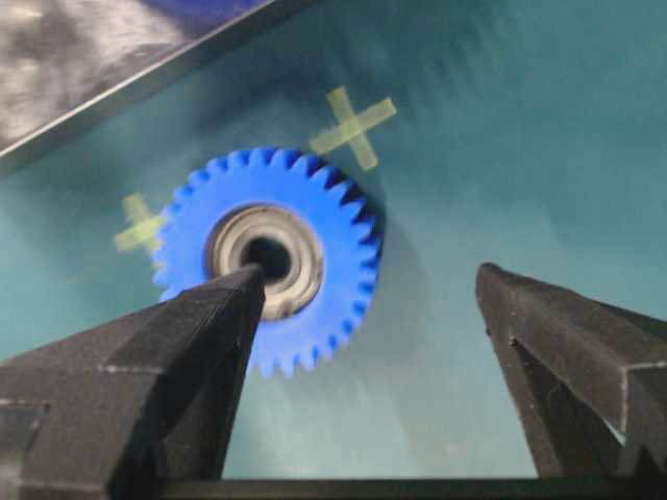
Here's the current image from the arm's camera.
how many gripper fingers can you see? two
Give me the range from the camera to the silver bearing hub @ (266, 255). 19.1 cm
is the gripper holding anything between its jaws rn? no, nothing gripped
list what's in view blue gear with metal center, yellowish tape crosses, dark gripper fingers, metal-edged object, green surface
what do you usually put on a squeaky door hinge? oil or lubricant
